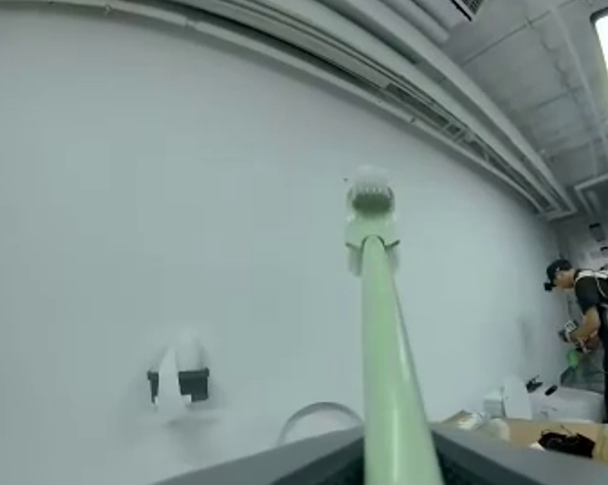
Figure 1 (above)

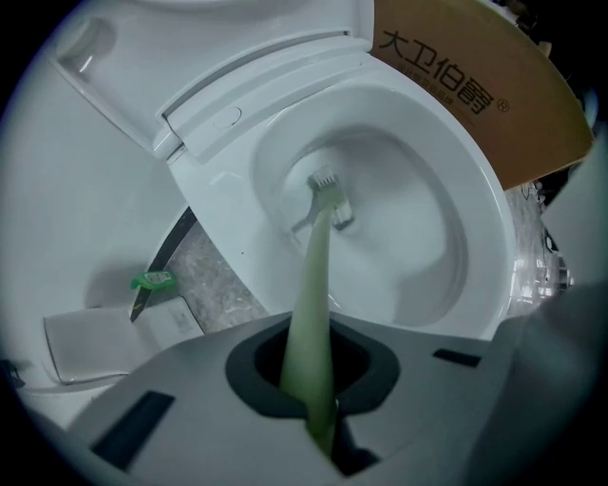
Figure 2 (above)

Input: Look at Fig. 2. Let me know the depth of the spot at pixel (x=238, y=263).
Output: 0.4ft
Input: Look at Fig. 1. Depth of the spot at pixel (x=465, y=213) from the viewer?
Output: 5.9ft
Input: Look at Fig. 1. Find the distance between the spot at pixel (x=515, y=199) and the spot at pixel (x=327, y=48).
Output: 8.4ft
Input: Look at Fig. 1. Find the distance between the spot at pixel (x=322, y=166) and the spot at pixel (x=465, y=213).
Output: 4.0ft
